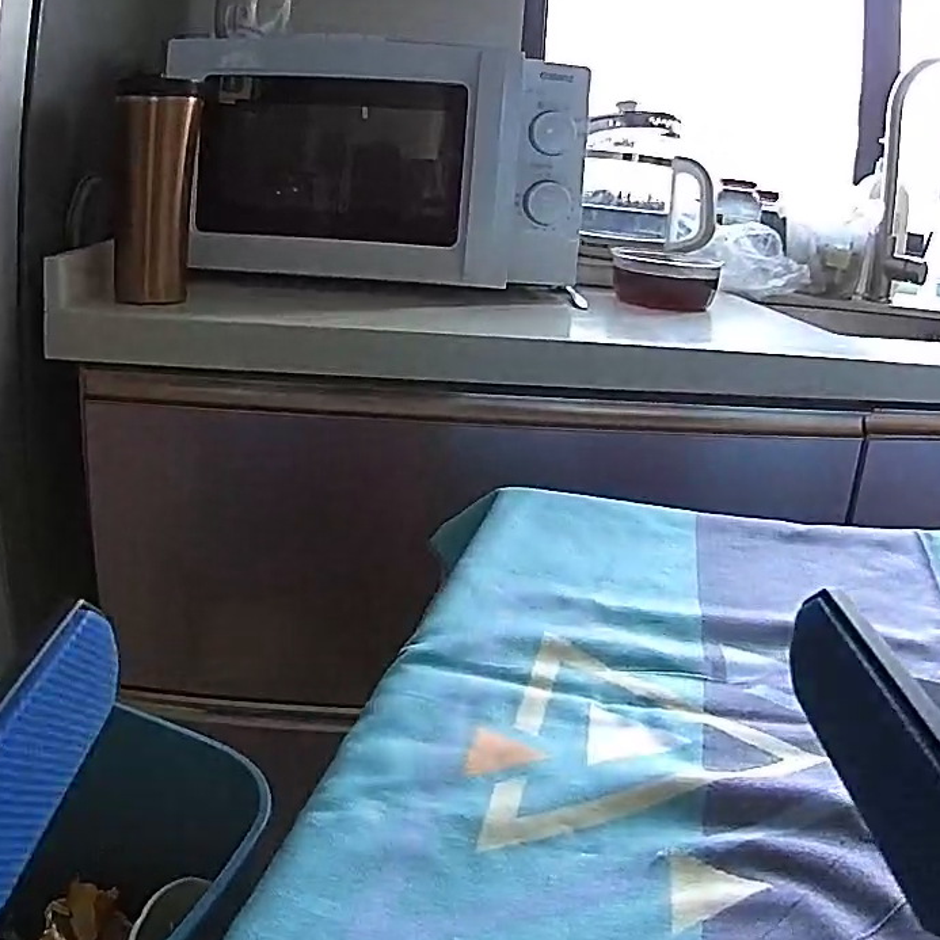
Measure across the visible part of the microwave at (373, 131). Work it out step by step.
True span ≈ 24.5 cm
Edge pixels: (364, 278), (380, 38)
Span in pixels = √((380 − 364)² + (278 − 38)²) = 241 px
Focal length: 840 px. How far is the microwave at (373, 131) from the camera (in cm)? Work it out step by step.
Distance = focal length × true span / span in pixels = 840 × 24.5 / 241 = 85.4 cm
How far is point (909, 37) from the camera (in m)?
1.349
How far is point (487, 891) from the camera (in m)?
0.221
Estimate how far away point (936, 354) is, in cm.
77.7
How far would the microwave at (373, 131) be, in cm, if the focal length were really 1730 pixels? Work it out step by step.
Distance = focal length × true span / span in pixels = 1730 × 24.5 / 241 = 175.9 cm
